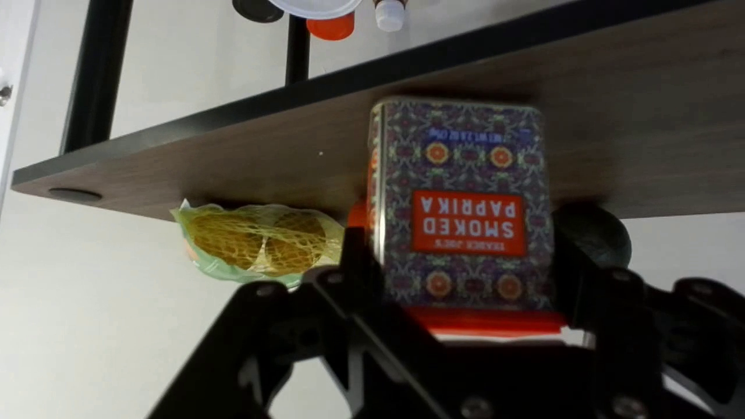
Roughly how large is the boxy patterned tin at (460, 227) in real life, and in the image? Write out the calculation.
Actual size ≈ 6.8 cm
Endpoints: (458, 307), (465, 102)
Size in the image = √((465 - 458)² + (307 - 102)²) = 205 px
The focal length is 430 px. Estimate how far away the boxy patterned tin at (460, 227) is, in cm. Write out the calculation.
Depth = focal length · actual size / size in the image = 430 · 6.8 / 205 = 14.3 cm
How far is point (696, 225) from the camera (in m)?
0.45
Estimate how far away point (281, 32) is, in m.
0.80
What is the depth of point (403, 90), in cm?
15.2
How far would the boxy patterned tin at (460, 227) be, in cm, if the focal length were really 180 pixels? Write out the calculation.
Depth = focal length · actual size / size in the image = 180 · 6.8 / 205 = 6.0 cm
